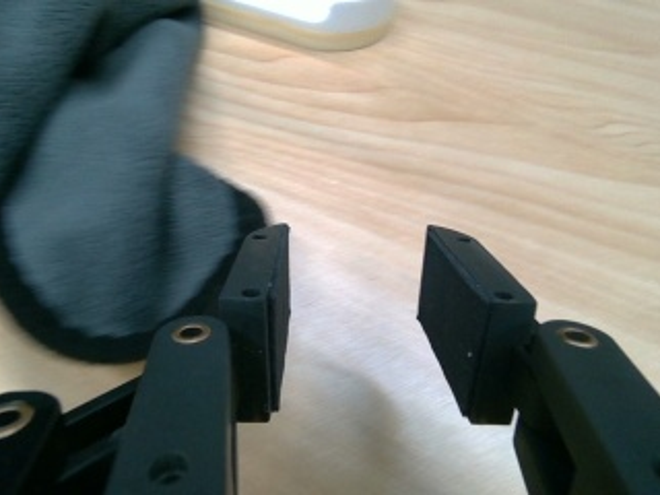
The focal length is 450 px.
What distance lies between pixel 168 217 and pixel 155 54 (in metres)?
0.088

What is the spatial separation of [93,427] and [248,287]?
3.1 centimetres

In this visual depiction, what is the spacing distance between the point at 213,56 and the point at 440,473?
0.668 feet

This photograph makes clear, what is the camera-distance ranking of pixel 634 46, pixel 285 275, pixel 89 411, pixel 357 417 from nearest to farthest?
pixel 89 411 → pixel 285 275 → pixel 357 417 → pixel 634 46

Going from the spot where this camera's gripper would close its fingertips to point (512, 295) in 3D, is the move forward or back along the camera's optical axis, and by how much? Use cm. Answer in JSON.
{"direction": "back", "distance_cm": 3.7}

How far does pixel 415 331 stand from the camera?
0.139 m

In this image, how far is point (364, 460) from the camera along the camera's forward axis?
11.7 centimetres

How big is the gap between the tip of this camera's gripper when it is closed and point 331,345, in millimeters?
31

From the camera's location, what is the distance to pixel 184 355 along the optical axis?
0.066 meters

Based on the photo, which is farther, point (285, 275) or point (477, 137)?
point (477, 137)

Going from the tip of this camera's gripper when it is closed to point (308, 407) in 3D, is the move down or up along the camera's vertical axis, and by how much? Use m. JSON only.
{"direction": "down", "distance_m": 0.036}

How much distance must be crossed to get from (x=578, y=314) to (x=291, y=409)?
96 mm

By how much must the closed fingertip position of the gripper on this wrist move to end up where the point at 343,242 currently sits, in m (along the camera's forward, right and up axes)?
(0.045, -0.001, 0.010)

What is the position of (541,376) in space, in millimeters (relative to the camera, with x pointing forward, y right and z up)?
(67, 31, -19)

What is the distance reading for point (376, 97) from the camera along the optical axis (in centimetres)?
20.6

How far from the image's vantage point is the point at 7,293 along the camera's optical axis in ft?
0.434

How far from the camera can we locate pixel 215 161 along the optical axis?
177 mm

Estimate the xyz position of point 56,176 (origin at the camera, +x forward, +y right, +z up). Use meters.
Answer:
(0.148, -0.092, 0.024)

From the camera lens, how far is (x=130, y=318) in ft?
0.424

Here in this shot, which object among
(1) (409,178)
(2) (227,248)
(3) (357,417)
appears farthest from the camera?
(1) (409,178)

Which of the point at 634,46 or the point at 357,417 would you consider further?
the point at 634,46

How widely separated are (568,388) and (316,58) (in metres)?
0.202

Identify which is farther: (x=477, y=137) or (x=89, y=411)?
(x=477, y=137)

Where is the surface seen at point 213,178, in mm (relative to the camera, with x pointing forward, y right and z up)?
(156, -41, 24)

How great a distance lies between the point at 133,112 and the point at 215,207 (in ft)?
0.170

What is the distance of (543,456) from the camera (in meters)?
0.066

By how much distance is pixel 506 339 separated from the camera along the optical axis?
0.075 meters
